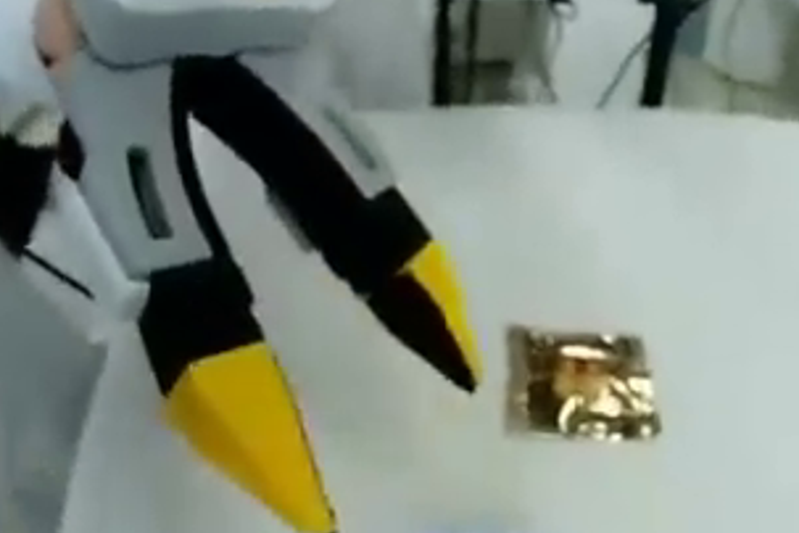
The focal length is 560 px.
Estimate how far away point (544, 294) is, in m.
0.29
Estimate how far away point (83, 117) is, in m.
0.10
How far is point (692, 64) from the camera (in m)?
3.13
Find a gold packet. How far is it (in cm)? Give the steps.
Location: (578, 381)
Edge pixels: (509, 379), (653, 390)
Apparent size = sqrt((653 - 509)**2 + (390 - 379)**2) = 144 px
Physical size ~ 6.6 cm
Distance = focal length * physical size / apparent size = 560 * 6.6 / 144 = 25.7 cm
